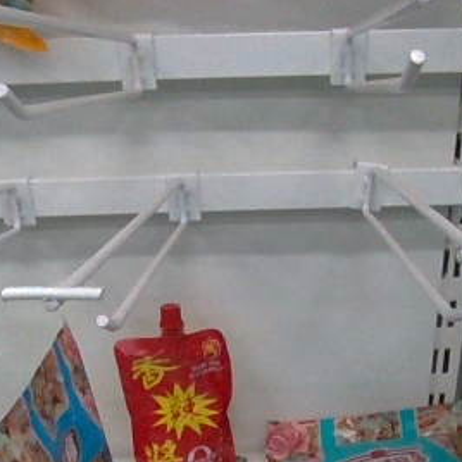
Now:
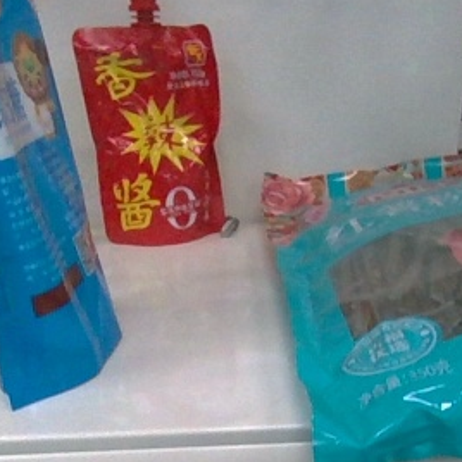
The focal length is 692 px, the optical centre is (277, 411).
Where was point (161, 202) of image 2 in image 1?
[184, 459]
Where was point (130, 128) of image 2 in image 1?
[159, 407]
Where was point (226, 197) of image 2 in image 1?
[237, 440]
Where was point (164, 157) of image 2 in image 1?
[186, 426]
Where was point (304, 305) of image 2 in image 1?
out of view
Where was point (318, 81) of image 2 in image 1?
[312, 351]
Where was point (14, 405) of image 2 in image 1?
out of view
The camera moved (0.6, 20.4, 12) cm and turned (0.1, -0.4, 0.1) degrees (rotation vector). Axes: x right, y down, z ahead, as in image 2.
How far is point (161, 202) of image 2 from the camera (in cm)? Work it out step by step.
Match in image 1: (184, 459)
Lens distortion: small
With the camera's turn undone = (184, 459) rotated by (-0.1, 0.4, -0.1) degrees = (189, 460)
Disparity in y = 460 - 202 = 258 px
Pixels from centre = 460 - 411 = 49 px
Depth = (focal length × move down - pixels from centre × move ahead) / disparity = (692 × 20.4 - 49 × 12) / 258 = (14116.8 - 588) / 258 = 13528.8 / 258 = 52.4 cm
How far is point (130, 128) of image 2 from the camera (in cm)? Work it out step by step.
Match in image 1: (159, 407)
Lens distortion: small
With the camera's turn undone = (159, 407) rotated by (-0.1, 0.4, -0.1) degrees = (164, 408)
Disparity in y = 408 - 128 = 280 px
Pixels from centre = 408 - 411 = -3 px
Depth = (focal length × move down - pixels from centre × move ahead) / disparity = (692 × 20.4 - (-3) × 12) / 280 = (14116.8 - (-36)) / 280 = 14152.8 / 280 = 50.5 cm
